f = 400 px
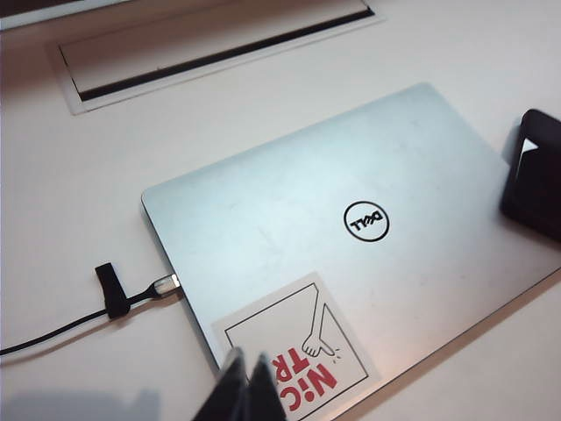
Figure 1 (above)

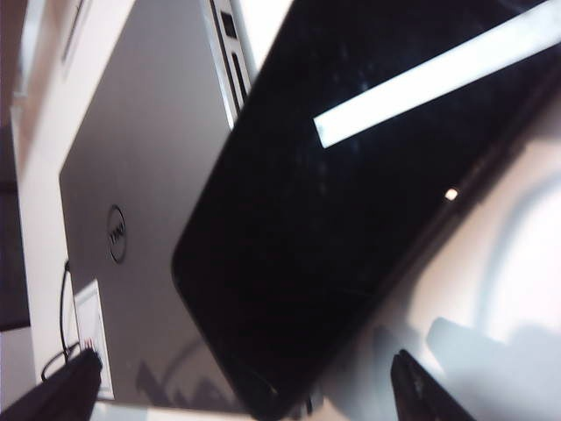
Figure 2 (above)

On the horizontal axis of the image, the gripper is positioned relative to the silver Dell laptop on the right.
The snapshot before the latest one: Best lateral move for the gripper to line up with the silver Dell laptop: right.
